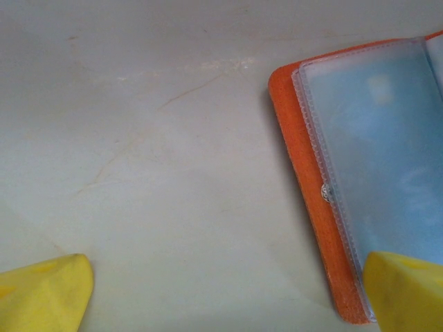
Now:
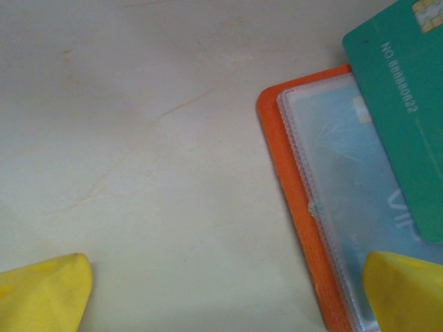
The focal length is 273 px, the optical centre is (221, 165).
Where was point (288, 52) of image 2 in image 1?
[293, 39]
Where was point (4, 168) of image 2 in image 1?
[7, 154]
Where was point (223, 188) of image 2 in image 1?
[232, 173]
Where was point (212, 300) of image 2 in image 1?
[223, 288]
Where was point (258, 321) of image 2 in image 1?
[271, 310]
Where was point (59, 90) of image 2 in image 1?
[64, 76]
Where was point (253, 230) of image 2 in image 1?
[263, 215]
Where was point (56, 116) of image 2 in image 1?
[61, 102]
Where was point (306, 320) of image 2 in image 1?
[320, 307]
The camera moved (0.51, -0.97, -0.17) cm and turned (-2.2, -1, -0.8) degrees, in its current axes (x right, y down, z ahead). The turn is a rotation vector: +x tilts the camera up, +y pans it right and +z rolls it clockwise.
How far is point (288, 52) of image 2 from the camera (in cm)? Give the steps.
Same point in image 1: (293, 39)
Lens distortion: small
With the camera's turn undone = (293, 39) rotated by (2.2, 1, 0.8) degrees = (301, 26)
Shift in y = 26 - 52 = -26 px
Pixels from centre = 26 - 165 = -139 px
Depth = (focal length * move down - pixels from centre * move ahead) / shift = (273 * (-0.97) - (-139) * (-0.17)) / (-26) = (-264.81 - 23.63) / (-26) = -288.44 / (-26) = 11.1 cm
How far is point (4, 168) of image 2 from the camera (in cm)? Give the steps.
Same point in image 1: (7, 154)
Lens distortion: small
With the camera's turn undone = (7, 154) rotated by (2.2, 1, 0.8) degrees = (14, 141)
Shift in y = 141 - 168 = -27 px
Pixels from centre = 141 - 165 = -24 px
Depth = (focal length * move down - pixels from centre * move ahead) / shift = (273 * (-0.97) - (-24) * (-0.17)) / (-27) = (-264.81 - 4.08) / (-27) = -268.89 / (-27) = 10.0 cm
